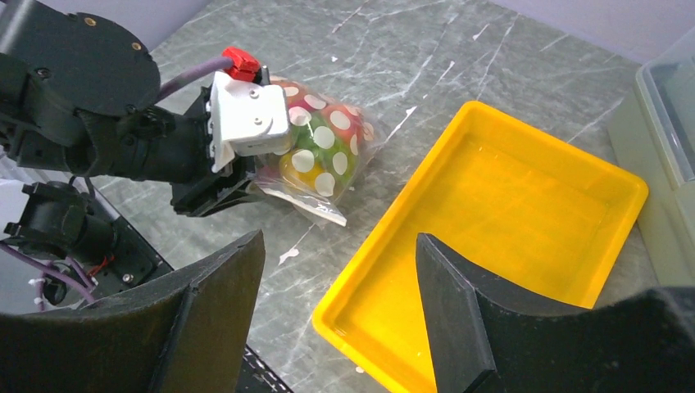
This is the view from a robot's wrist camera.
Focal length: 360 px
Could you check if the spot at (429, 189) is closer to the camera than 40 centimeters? No.
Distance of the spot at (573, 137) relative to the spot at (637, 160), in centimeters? 9.4 centimeters.
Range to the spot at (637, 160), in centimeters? 45.1 centimeters.
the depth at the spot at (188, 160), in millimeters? 279 millimeters.
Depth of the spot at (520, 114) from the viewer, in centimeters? 55.3 centimeters.
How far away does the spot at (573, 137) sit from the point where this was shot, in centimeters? 52.7 centimeters.
